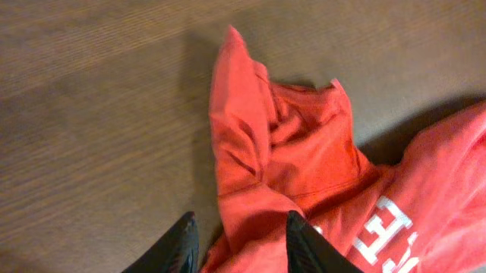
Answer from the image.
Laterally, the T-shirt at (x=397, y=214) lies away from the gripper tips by 134 millimeters right.
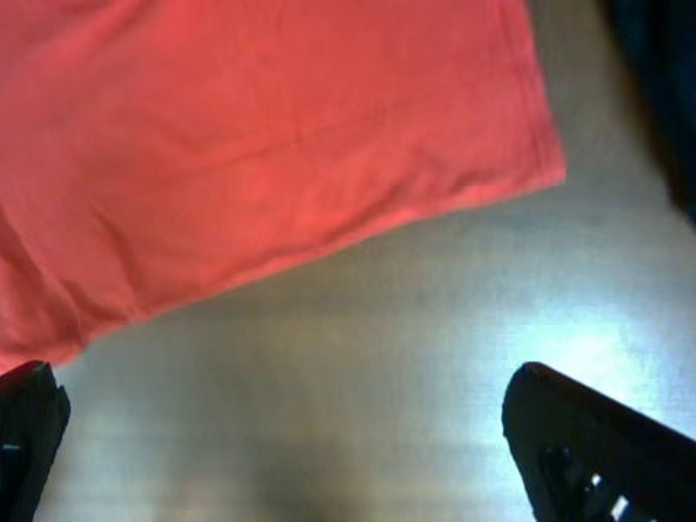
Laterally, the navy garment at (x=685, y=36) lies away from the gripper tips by 219 millimeters right.
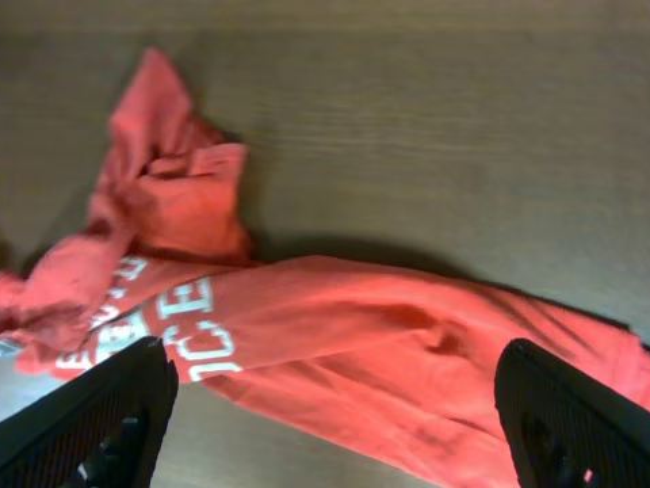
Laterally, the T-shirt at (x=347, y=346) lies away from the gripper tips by 10 millimeters right.
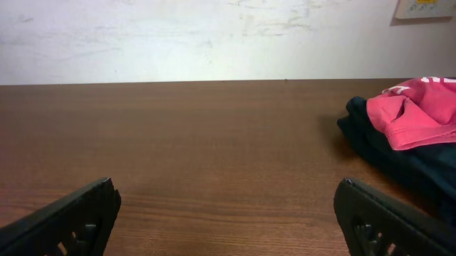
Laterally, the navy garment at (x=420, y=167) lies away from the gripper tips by 225 millimeters right.
